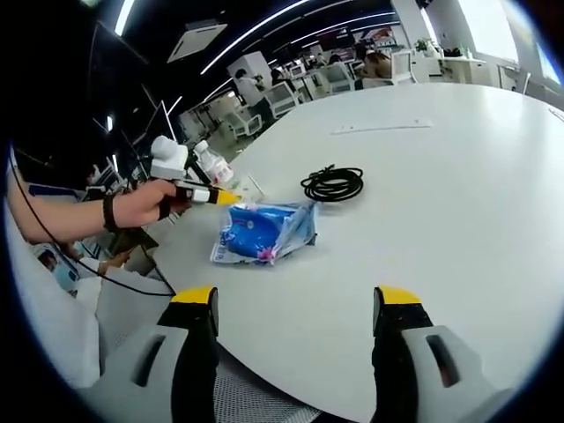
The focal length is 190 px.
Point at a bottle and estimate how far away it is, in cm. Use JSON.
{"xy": [214, 165], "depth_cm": 40.6}
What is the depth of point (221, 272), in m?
0.302
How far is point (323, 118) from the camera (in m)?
0.676
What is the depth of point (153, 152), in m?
0.248
